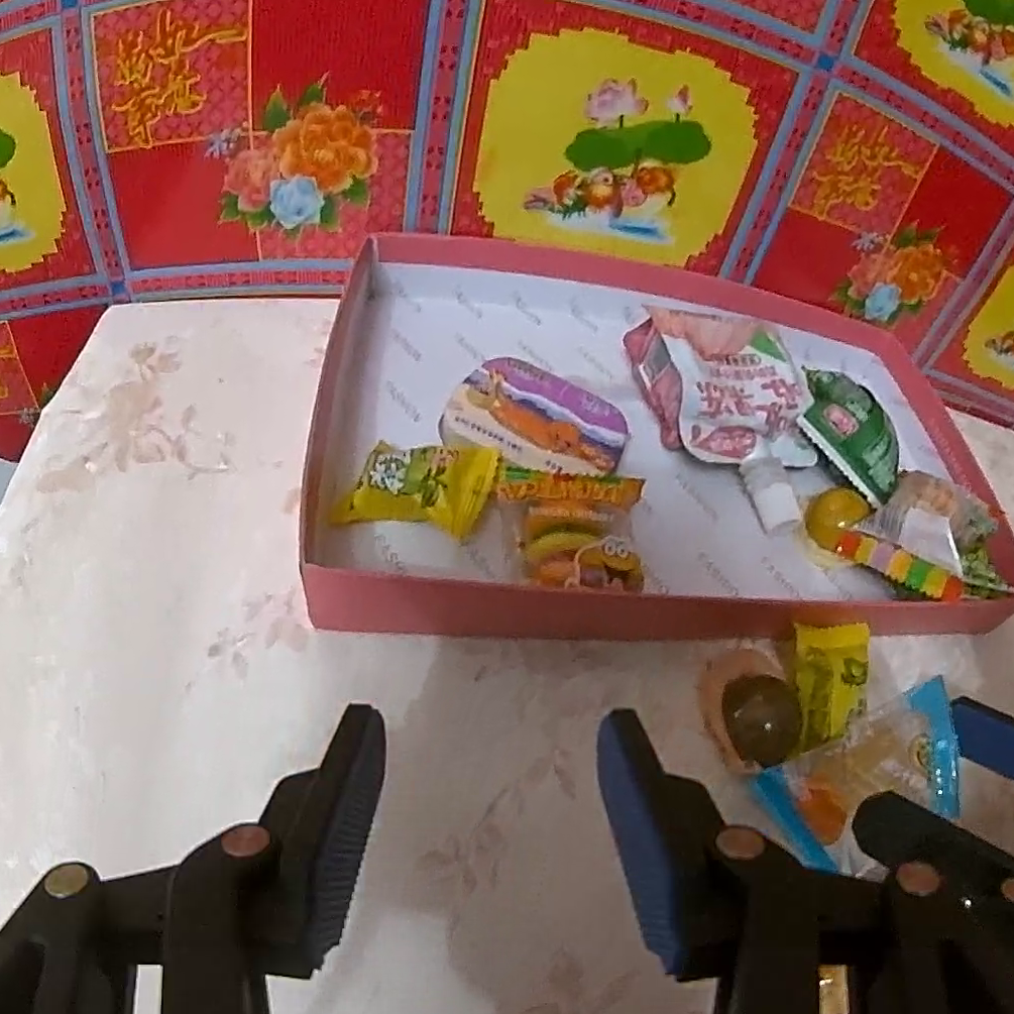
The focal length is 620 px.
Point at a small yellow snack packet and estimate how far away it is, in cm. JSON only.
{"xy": [436, 482], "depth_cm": 17.4}
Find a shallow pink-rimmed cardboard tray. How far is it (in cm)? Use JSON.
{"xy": [430, 305], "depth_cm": 25.6}
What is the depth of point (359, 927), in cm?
12.5
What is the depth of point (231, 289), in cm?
24.8
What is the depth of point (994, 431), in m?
0.30
